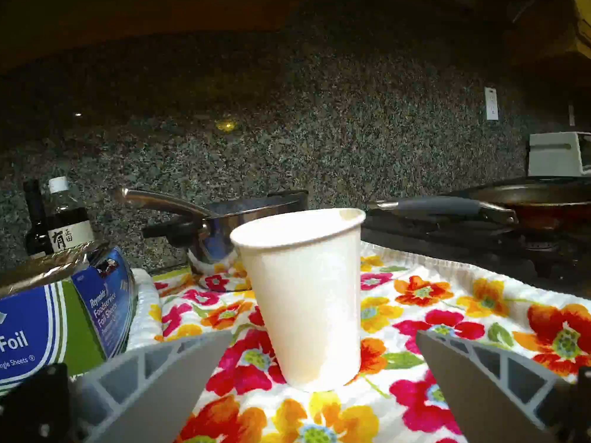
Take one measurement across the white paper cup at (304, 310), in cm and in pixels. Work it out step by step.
Real size ≈ 12.6 cm
Opposite edges: (296, 212), (311, 391)
Apparent size = √((311 - 296)² + (391 - 212)²) = 180 px
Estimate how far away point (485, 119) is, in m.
0.92
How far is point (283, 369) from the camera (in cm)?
19.0
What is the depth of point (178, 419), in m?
0.08
